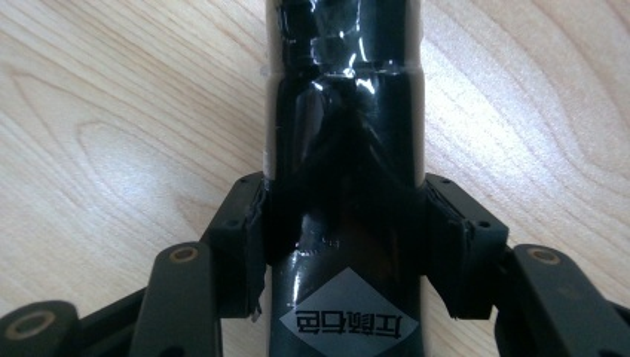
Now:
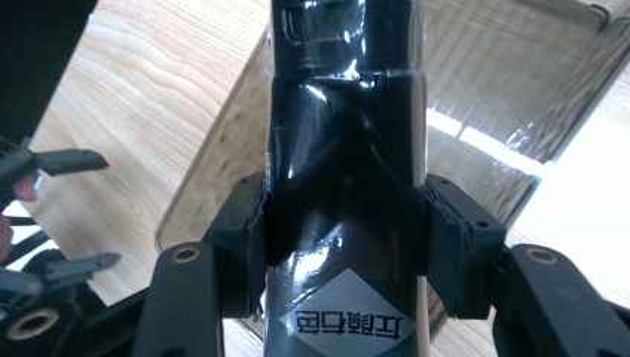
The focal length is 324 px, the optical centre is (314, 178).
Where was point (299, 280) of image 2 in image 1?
moved
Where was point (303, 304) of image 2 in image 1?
moved
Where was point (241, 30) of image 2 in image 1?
out of view
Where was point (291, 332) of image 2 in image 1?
moved
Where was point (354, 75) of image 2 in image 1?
moved
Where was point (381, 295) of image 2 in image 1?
moved
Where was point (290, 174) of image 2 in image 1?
moved
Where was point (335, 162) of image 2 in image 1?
moved
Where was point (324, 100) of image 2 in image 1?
moved
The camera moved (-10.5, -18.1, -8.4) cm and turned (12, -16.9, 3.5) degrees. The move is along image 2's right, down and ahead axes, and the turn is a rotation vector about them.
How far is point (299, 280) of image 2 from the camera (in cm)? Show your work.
Same point in image 1: it moved, so can't triangulate
Depth by eye ~ 8.1 cm
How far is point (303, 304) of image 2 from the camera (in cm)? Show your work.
Same point in image 1: it moved, so can't triangulate
Depth by eye ~ 8.0 cm
